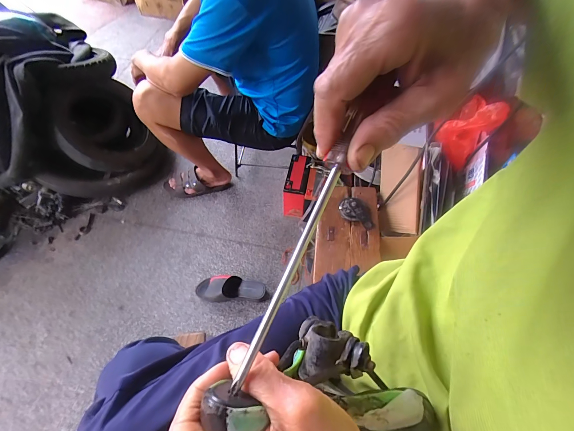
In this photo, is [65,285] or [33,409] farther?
[65,285]

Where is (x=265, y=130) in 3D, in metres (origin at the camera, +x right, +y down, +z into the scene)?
(-0.073, -0.285, 0.979)

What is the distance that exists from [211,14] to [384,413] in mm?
809

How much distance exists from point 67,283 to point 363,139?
120.0cm

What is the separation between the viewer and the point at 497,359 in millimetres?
229

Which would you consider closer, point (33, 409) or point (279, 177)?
point (33, 409)

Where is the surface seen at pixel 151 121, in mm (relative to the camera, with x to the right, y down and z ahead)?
(-420, -294, 905)

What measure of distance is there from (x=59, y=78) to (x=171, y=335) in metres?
0.952

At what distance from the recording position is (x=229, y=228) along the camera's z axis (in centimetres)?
115.3

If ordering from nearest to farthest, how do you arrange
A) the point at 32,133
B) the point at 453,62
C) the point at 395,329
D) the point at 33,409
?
the point at 453,62
the point at 395,329
the point at 33,409
the point at 32,133

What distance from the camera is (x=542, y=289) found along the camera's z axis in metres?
0.205

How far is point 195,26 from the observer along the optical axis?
2.305ft

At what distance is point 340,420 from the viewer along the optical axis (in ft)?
0.536

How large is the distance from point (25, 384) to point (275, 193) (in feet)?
3.337

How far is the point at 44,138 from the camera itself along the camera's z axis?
3.266 ft

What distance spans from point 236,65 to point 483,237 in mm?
779

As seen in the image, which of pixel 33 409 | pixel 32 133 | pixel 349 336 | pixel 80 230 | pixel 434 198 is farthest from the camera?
pixel 80 230

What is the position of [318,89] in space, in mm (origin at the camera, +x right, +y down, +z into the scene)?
(16, -64, 148)

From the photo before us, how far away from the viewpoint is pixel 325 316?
0.392 meters

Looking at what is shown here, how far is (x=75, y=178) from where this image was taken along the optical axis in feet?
3.707

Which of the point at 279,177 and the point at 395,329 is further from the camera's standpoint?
the point at 279,177

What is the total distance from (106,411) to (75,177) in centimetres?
114.0

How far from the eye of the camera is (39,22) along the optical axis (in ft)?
3.766
